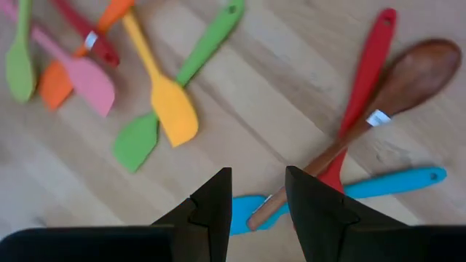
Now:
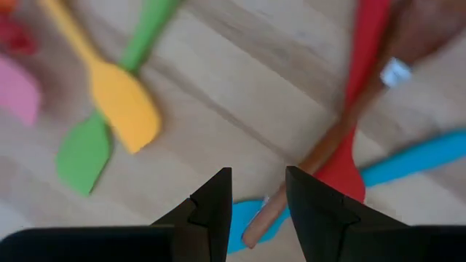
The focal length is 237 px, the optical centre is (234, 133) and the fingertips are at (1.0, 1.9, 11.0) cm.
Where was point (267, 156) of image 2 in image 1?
[274, 164]
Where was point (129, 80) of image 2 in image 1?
[180, 92]
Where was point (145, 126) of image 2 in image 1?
[186, 128]
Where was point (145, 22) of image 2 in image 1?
[199, 54]
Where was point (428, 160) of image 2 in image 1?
[398, 186]
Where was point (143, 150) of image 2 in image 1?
[181, 146]
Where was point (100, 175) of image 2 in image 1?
[146, 158]
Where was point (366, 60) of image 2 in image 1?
[359, 104]
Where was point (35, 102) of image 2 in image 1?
[110, 101]
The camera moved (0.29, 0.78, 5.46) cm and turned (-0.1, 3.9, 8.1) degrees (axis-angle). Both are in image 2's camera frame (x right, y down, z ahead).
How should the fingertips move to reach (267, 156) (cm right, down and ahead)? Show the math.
In image 1: (274, 164)
Lens distortion: small
Corrected for the turn = (274, 164) rotated by (0.1, -3.9, -8.1) degrees = (262, 159)
Parallax in x = 262 − 267 = -5 px, too small to triangulate
Depth ≈ 17.4 cm
Right of the camera = (x − centre x) × depth / focal length = (267 − 234) × 17.4 / 237 = 2.4 cm
Down from the camera = (y − centre y) × depth / focal length = (156 − 133) × 17.4 / 237 = 1.7 cm
Offset = (right, down, depth) − fingertips = (2.4, 1.7, 17.4) − (1.0, 1.9, 11.0) = (1.4, -0.2, 6.4) cm
Is that point where the fingertips would close? no
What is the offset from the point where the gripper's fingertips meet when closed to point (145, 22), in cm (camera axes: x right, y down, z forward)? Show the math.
In image 1: (199, 54)
Lens distortion: small
Corrected for the turn = (199, 54) rotated by (0.1, -3.9, -8.1) degrees = (171, 59)
Parallax in y = 59 − 22 = 37 px
Pixels from centre = 59 − 133 = -74 px
Depth = (focal length × move down − pixels from centre × move ahead) / parallax = (237 × 0.78 − (-74) × 5.46) / 37 = (184.86 − (-404.04)) / 37 = 588.9 / 37 = 15.9 cm
Right of the camera ≈ -6.0 cm
Down from the camera ≈ -7.6 cm
Offset = (right, down, depth) − fingertips = (-6.0, -7.6, 15.9) − (1.0, 1.9, 11.0) = (-7.0, -9.5, 4.9) cm
Is that point where the fingertips would close? no
